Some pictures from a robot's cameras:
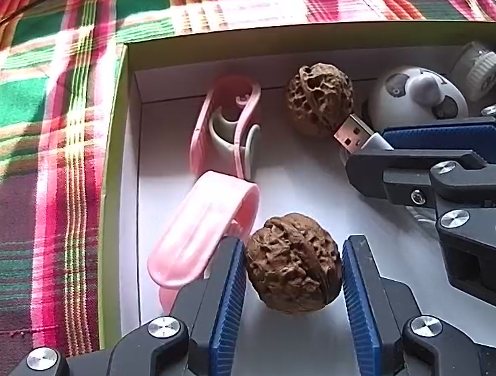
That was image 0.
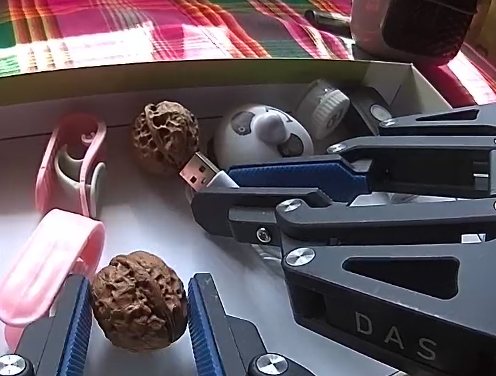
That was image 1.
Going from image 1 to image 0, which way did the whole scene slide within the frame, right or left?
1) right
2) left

1) right

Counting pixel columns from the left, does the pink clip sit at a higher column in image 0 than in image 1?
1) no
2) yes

2) yes

